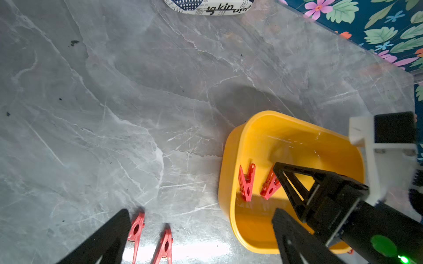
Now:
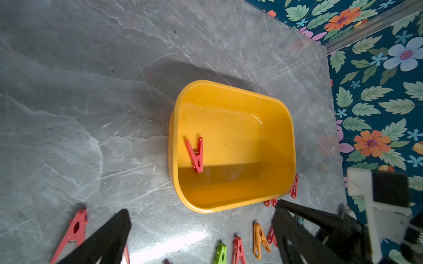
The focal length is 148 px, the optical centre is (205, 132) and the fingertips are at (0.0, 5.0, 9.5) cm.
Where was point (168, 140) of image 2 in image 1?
[222, 161]
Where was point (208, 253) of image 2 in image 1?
out of view
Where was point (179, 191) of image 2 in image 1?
[232, 218]
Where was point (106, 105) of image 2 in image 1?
[173, 121]
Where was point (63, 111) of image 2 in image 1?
[140, 122]
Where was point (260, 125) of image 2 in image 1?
[319, 160]
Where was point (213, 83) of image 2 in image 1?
[279, 114]
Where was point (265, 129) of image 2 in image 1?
[324, 165]
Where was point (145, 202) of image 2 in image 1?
[191, 219]
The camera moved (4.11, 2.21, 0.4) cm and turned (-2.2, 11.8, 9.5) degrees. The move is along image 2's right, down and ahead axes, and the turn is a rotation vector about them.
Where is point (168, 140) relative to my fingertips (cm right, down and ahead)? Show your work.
In image 1: (222, 161)
Lens distortion: small
Corrected for the turn = (222, 161) rotated by (2.2, -11.8, -9.5) degrees = (196, 154)
Disparity in x = 196 - 168 = 28 px
Pixels from centre = 196 - 205 = -9 px
Depth = (focal length * move right - pixels from centre * move ahead) / disparity = (148 * 4.11 - (-9) * 0.4) / 28 = (608.28 - (-3.6)) / 28 = 611.88 / 28 = 21.9 cm
Right of the camera = (x - centre x) * depth / focal length = (168 - 205) * 21.9 / 148 = -5.5 cm
Down from the camera = (y - centre y) * depth / focal length = (140 - 132) * 21.9 / 148 = 1.2 cm
From the fingertips = (right, down, depth) - fingertips = (-5.5, 1.2, 21.9) - (0.0, 5.0, 9.5) = (-5.5, -3.8, 12.4) cm
Between the fingers? no
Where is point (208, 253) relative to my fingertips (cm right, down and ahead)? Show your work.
In image 1: out of view, so can't triangulate
Depth by eye ~ 24.8 cm
Right of the camera ~ 0.6 cm
Down from the camera ~ 19.1 cm
From the fingertips = (right, down, depth) - fingertips = (0.6, 19.1, 24.8) - (0.0, 5.0, 9.5) = (0.6, 14.1, 15.3) cm
Between the fingers? no
